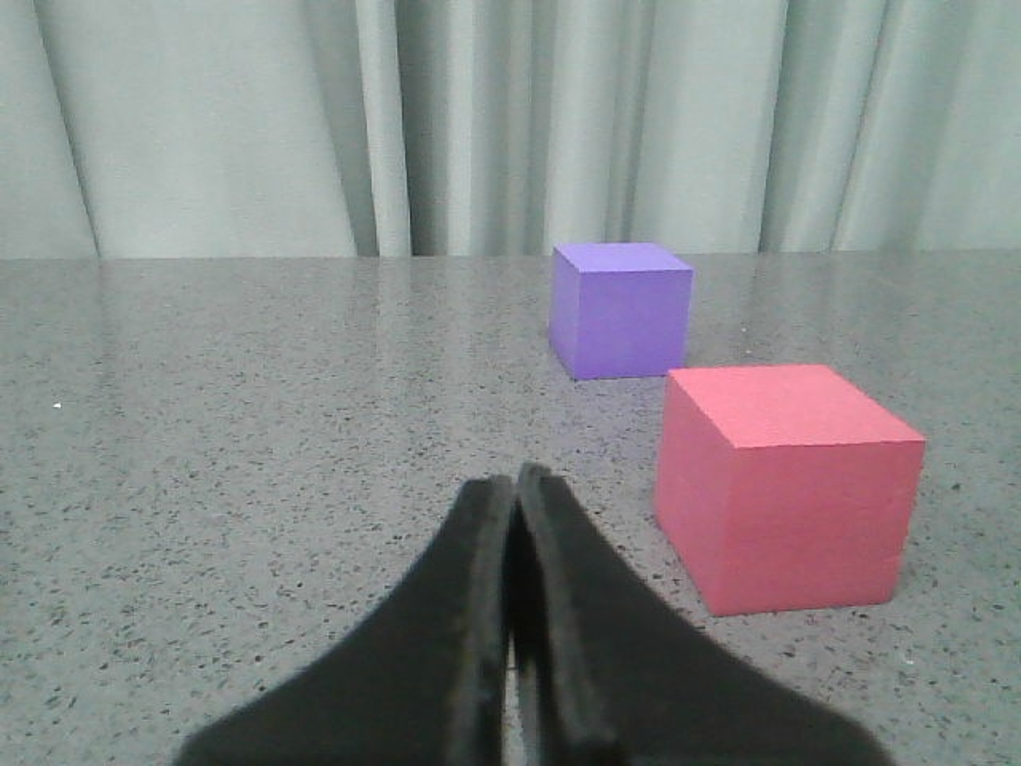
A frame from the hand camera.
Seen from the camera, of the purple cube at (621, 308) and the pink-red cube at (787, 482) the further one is the purple cube.
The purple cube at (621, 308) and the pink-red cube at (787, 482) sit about 18.4 centimetres from each other.
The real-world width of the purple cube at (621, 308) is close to 7.8 centimetres.
